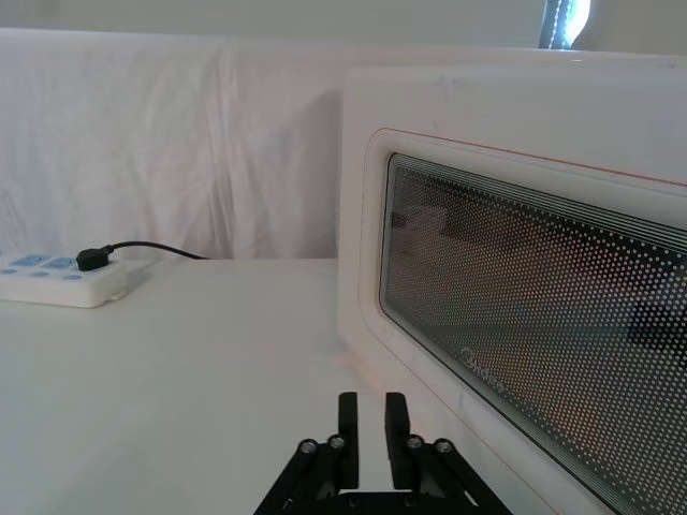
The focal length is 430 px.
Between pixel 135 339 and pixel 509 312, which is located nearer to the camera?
pixel 509 312

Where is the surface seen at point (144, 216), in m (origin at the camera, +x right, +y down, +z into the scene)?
(-0.311, -0.064, 0.648)

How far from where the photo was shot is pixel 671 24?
0.83 m

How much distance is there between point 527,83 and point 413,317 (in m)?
0.18

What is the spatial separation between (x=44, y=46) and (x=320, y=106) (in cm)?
36.8

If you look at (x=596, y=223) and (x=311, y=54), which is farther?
(x=311, y=54)

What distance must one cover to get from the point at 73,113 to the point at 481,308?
0.61m

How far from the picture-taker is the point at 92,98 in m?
0.58

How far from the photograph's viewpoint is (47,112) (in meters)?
0.58

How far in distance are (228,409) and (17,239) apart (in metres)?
0.53

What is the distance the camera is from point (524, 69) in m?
0.20

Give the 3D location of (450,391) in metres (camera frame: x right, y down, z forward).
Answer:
(0.068, 0.089, 0.282)

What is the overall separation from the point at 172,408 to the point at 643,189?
33.6 centimetres

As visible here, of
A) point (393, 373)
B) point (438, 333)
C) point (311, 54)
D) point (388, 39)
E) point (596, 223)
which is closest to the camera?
point (596, 223)

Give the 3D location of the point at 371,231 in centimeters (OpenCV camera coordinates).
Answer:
(1.9, -2.1, 34.1)

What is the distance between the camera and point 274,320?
0.47m

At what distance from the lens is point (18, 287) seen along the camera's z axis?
474 millimetres

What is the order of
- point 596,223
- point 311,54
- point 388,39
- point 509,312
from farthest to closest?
point 388,39
point 311,54
point 509,312
point 596,223

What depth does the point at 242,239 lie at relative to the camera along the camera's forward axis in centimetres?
67.9

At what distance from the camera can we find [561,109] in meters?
0.18

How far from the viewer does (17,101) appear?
57.1cm

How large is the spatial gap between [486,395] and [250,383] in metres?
0.20
